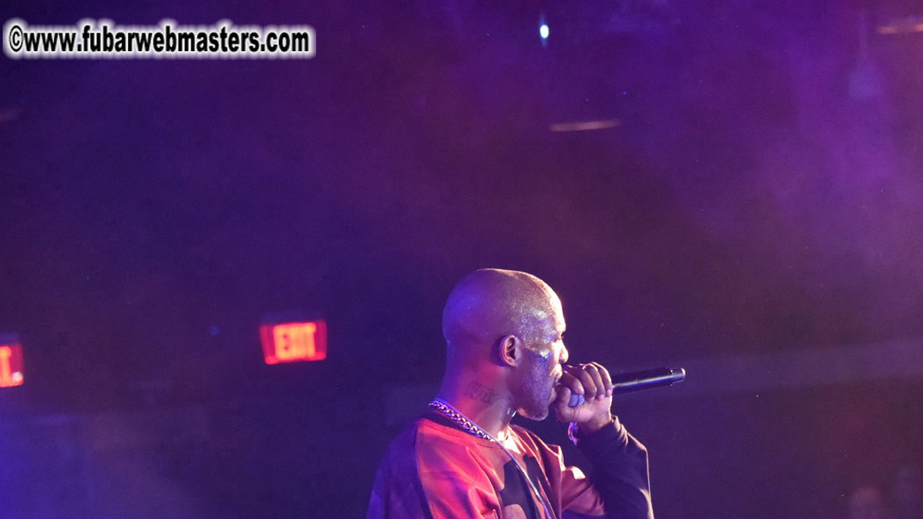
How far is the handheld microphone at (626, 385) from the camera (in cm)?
585.0
